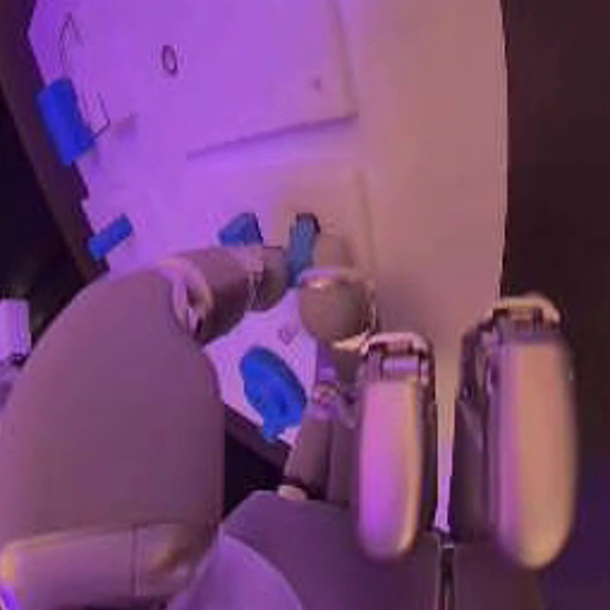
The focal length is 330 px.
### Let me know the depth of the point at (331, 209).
approx. 13cm

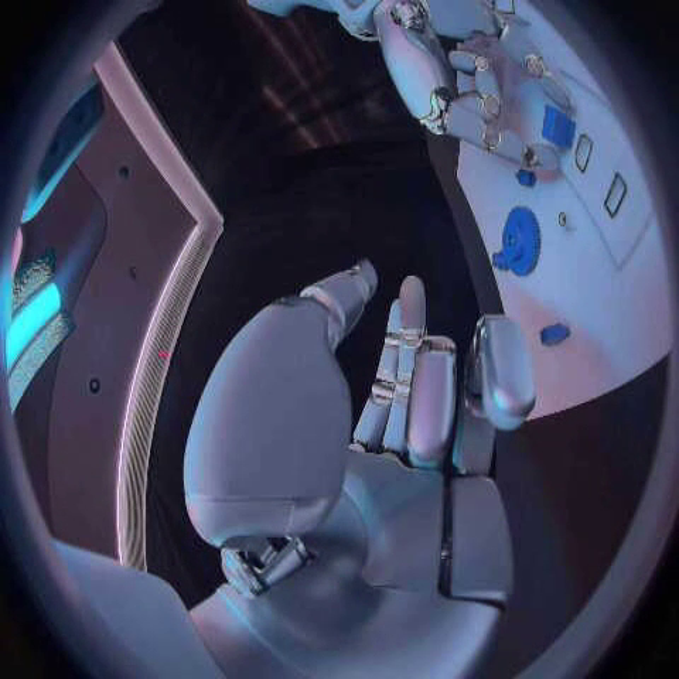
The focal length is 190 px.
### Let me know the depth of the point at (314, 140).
approx. 105cm

